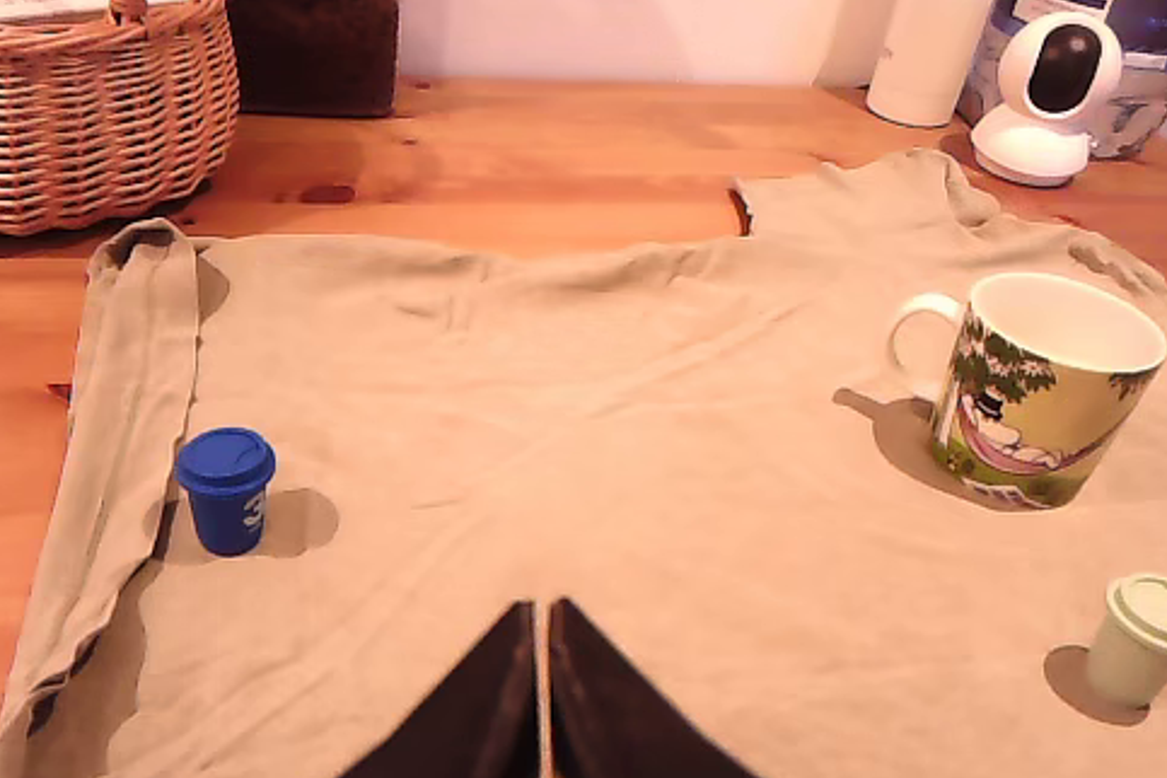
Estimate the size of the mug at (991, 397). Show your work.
Actual size ≈ 10.5 cm
Edge pixels: (945, 468), (1068, 279)
Apparent size = √((1068 - 945)² + (468 - 279)²) = 225 px
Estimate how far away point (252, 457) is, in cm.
40.2
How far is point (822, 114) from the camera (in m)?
0.881
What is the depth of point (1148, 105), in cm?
82.8
